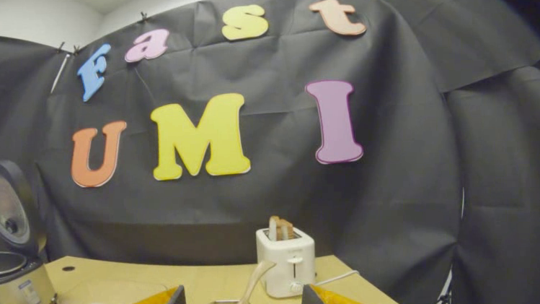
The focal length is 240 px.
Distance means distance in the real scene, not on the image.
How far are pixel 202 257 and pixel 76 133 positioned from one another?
2.845 feet

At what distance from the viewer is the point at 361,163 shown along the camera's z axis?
2.341 feet

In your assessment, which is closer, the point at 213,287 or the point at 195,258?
the point at 213,287

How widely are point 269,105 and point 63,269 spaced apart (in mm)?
1033

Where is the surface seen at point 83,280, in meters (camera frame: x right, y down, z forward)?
(-0.595, 0.431, 0.471)

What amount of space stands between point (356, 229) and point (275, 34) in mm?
869

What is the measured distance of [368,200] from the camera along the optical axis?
69.9 cm

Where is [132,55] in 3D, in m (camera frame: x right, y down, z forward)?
(-0.618, -0.573, 0.926)

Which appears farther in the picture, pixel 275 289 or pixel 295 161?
pixel 295 161

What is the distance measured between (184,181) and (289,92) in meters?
0.486

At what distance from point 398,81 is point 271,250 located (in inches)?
29.60

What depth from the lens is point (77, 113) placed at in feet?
2.859

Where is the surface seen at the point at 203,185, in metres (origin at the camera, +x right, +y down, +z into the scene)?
(-0.213, 0.117, 0.741)

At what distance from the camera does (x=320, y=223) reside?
0.714 m

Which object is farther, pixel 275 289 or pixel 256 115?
pixel 256 115

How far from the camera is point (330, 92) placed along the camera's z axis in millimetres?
752

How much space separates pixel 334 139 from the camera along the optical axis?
72.1cm

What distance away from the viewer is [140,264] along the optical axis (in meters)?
0.684

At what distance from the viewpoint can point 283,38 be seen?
0.842 meters

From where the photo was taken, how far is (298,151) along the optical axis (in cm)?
72.8

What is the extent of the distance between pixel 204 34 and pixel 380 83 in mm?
736
